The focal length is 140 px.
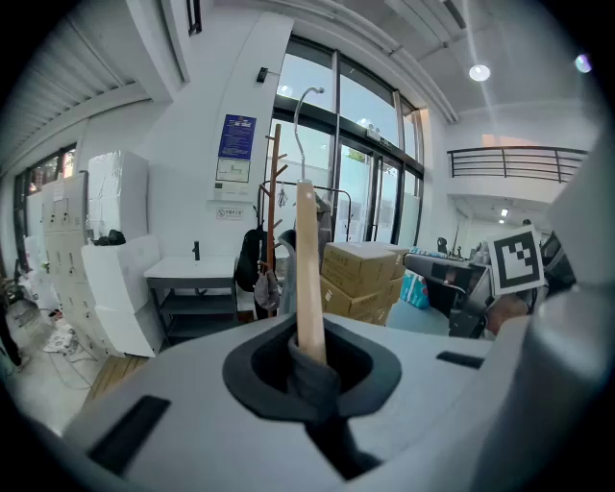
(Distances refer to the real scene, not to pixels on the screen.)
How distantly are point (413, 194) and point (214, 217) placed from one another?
14.104 ft

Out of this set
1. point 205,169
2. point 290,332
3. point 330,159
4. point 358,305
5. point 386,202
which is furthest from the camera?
point 386,202

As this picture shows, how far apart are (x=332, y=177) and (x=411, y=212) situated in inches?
93.93

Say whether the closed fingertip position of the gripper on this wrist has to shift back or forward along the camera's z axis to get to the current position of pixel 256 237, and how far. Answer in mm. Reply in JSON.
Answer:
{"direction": "forward", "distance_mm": 1248}

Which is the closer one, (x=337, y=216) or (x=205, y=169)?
(x=205, y=169)

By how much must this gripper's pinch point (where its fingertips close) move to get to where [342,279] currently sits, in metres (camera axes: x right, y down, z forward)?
(0.231, 0.194, 0.847)

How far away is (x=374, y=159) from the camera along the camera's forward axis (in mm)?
2550

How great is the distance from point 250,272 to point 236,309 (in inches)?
15.41

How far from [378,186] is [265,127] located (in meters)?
2.256

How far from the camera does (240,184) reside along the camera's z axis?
1.407 m

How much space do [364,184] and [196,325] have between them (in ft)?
10.379

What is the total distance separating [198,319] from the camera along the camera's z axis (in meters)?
1.093

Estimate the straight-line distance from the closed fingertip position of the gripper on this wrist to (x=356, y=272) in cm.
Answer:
81.7

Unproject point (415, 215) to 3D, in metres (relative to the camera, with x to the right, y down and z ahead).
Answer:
(2.779, -0.697, 3.209)

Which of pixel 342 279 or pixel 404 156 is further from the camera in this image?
pixel 404 156

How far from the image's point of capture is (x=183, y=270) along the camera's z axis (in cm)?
101.8

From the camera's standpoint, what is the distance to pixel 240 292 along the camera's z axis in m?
1.403

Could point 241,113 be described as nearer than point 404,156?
Yes

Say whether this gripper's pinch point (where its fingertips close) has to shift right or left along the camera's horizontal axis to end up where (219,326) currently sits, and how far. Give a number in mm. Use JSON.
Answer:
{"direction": "left", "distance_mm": 814}

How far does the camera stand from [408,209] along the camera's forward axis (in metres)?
3.078

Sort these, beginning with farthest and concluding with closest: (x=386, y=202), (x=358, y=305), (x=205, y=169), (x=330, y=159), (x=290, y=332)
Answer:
(x=386, y=202) → (x=330, y=159) → (x=205, y=169) → (x=358, y=305) → (x=290, y=332)

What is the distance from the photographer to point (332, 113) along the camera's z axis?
2049 mm

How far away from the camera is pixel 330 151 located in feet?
7.278

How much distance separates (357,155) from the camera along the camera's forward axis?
8.114 feet

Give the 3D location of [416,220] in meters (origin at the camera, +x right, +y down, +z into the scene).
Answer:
(2.820, -0.576, 3.228)

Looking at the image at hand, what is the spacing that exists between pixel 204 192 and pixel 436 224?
15.681ft

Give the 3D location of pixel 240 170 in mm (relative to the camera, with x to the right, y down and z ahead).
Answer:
(-719, -782, 1400)
